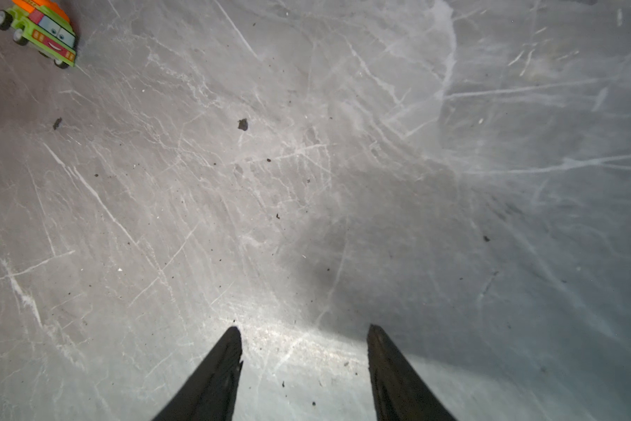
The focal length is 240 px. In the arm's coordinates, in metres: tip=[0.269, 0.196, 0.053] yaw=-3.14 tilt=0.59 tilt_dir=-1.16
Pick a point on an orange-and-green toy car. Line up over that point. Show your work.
Orange-and-green toy car: pixel (39, 22)
Going straight down, the gripper lands at: (319, 303)
Gap right in the picture ≈ -0.195 m
Gap up in the picture ≈ 0.175 m
Picture right, in the arm's axes = (cos(yaw), sin(yaw)) = (cos(-3.14), sin(-3.14)) = (-1.000, -0.002)
Picture up, in the arm's axes = (-sin(yaw), cos(yaw)) = (0.002, -1.000)
Move = gap right · picture right + gap up · picture up = -0.195 · (-1.000, -0.002) + 0.175 · (0.002, -1.000) = (0.195, -0.175) m
Target = tip + move = (0.269, 0.196) + (0.195, -0.175) = (0.464, 0.021) m
Length of the move = √(0.195² + (-0.175)²) = 0.262 m
Lined up already (within 0.02 m)? 0.262 ≥ 0.02, so no
